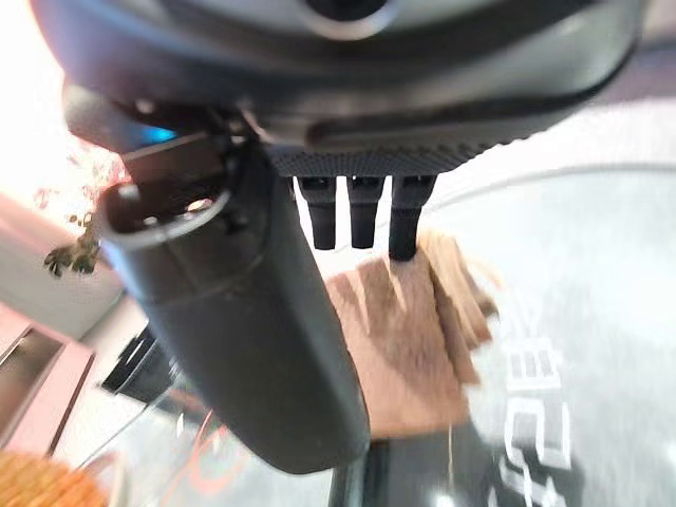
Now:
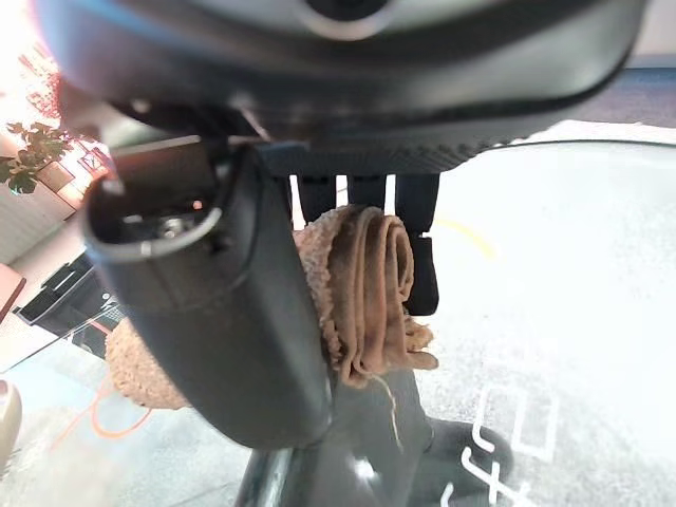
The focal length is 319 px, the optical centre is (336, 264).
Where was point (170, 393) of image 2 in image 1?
hidden
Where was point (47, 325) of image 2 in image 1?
[130, 393]
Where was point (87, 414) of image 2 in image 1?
[187, 471]
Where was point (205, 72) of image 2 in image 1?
on the gripper
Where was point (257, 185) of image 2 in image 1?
on the gripper
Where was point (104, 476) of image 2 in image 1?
out of view
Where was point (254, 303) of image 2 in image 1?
on the gripper
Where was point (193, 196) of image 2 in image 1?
on the gripper
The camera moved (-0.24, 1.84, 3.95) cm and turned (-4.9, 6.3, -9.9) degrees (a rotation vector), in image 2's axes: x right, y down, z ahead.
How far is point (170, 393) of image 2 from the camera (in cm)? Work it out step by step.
In image 1: hidden, so can't triangulate
Depth by eye ≈ 12.5 cm
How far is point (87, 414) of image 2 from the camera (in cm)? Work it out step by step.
In image 1: (187, 471)
Lens distortion: small
With the camera's turn undone = (187, 471) rotated by (4.9, -6.3, 9.9) degrees = (118, 415)
Disparity in x = 118 − 87 = 31 px
Pixels from centre = 118 − 336 = -218 px
Depth = (focal length × move right − pixels from centre × move ahead) / disparity = (319 × (-0.24) − (-218) × 3.95) / 31 = (-76.56 − (-861.1)) / 31 = 784.54 / 31 = 25.3 cm
